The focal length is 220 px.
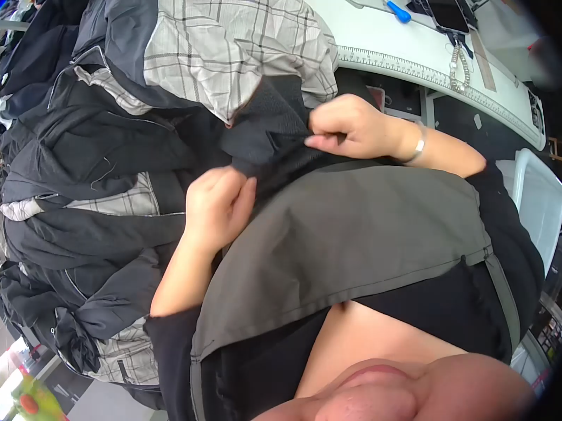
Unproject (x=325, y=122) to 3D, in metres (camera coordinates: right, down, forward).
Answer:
(0.048, -0.092, 0.211)

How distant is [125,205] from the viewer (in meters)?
0.31

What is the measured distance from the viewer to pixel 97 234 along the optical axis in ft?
0.87

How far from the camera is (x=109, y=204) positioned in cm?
29.3

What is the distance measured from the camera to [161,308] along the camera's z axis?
0.27 metres

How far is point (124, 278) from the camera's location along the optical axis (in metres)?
0.30

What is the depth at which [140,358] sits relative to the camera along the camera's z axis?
0.32 meters

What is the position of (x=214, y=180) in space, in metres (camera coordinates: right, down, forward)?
(-0.070, -0.033, 0.221)

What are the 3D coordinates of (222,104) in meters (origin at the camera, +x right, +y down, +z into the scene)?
(-0.054, -0.103, 0.186)

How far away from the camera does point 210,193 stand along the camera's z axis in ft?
0.71

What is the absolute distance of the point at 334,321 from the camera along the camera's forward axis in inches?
7.07

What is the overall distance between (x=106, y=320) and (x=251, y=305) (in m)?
0.33

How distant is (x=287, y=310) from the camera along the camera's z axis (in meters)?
0.17
